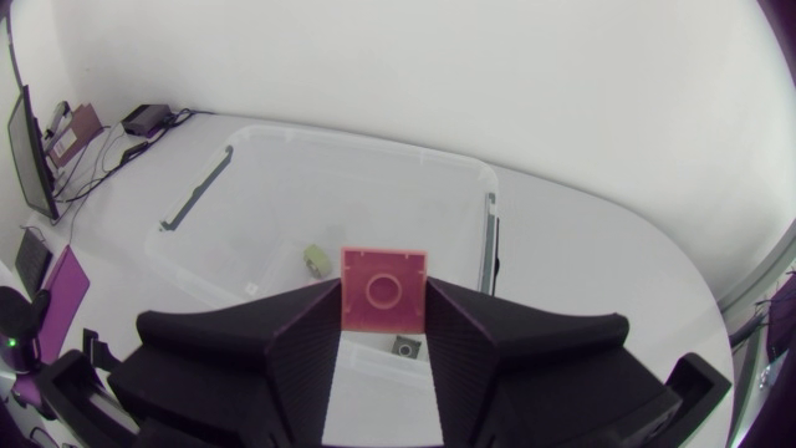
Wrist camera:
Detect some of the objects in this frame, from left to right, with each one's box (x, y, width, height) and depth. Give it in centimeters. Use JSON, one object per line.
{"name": "clear plastic bin", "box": [146, 124, 351, 183], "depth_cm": 31.4}
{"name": "pale green block", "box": [303, 244, 29, 35], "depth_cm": 34.3}

